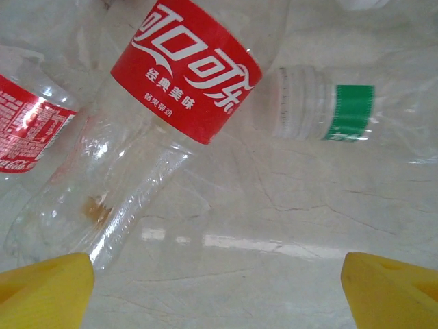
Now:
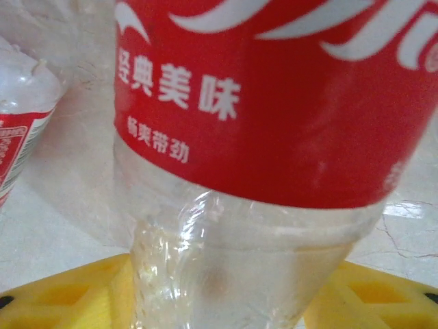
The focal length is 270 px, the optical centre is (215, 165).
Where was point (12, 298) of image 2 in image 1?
on the gripper
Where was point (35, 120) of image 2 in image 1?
[70, 115]
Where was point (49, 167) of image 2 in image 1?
[60, 155]
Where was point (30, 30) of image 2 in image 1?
[65, 76]
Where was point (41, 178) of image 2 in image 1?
[53, 163]
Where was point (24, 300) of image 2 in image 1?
on the gripper
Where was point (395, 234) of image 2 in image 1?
[271, 195]
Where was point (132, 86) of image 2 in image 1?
moved
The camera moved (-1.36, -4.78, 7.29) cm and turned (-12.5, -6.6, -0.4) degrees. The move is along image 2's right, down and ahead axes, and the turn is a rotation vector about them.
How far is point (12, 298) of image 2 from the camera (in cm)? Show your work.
Match in image 1: it moves with the camera, so can't triangulate
Estimated depth: about 6.2 cm
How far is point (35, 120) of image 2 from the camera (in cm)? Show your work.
Match in image 1: (70, 115)
Lens distortion: small
Without the rotation = (70, 115) rotated by (12.5, 6.6, 0.4) degrees = (101, 54)
Parallax in x = 101 - 35 = 66 px
Pixels from centre = 101 - 215 = -114 px
Depth = (focal length * move right - pixels from centre * move ahead) / parallax = (270 * (-1.36) - (-114) * 7.29) / 66 = (-367.2 - (-831.06)) / 66 = 463.86 / 66 = 7.0 cm
